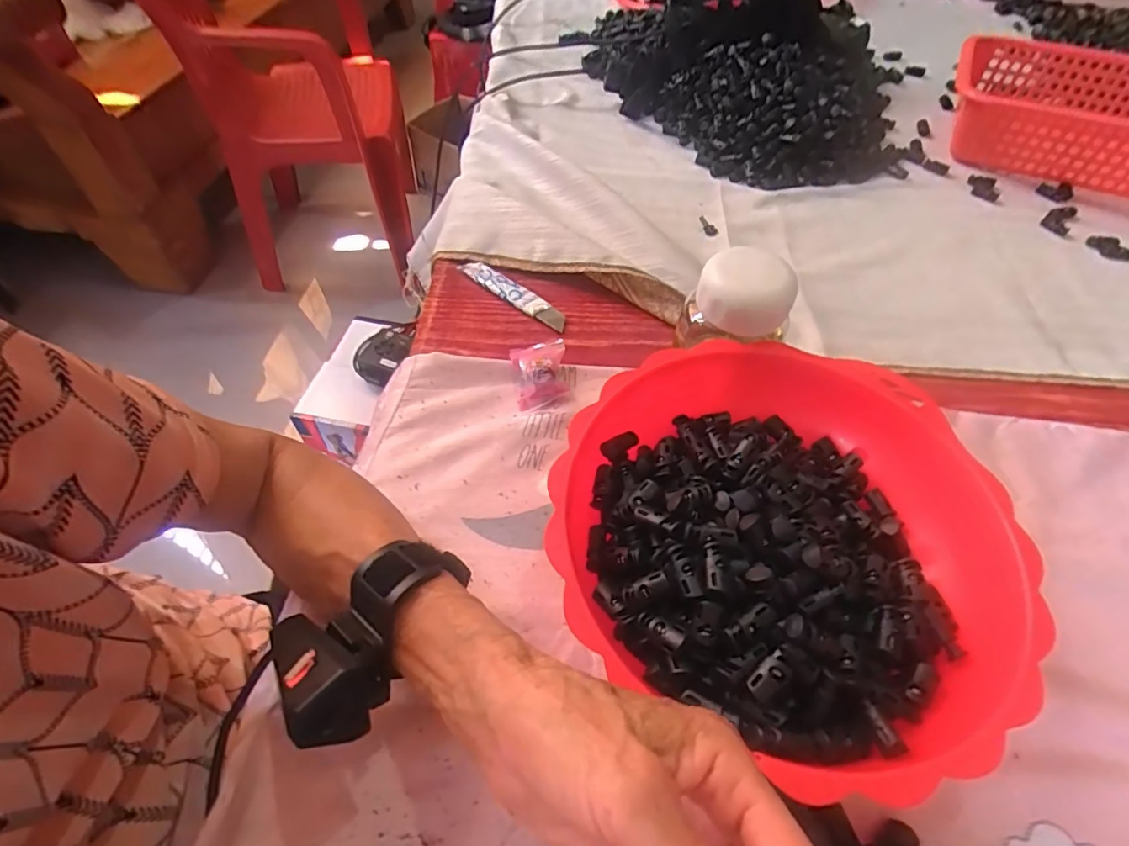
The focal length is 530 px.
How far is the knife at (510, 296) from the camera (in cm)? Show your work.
Opposite edges: (462, 264), (565, 329)
Real span parallel to the image plane ≈ 10.8 cm
Span in pixels = √((565 − 462)² + (329 − 264)²) = 122 px
Distance = focal length × real span ÷ span in pixels = 530 × 10.8 ÷ 122 = 46.9 cm
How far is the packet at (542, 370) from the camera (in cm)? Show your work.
Opposite edges: (536, 344), (546, 405)
Real span parallel to the image plane ≈ 4.8 cm
Span in pixels = √((546 − 536)² + (405 − 344)²) = 62 px
Distance = focal length × real span ÷ span in pixels = 530 × 4.8 ÷ 62 = 41.0 cm
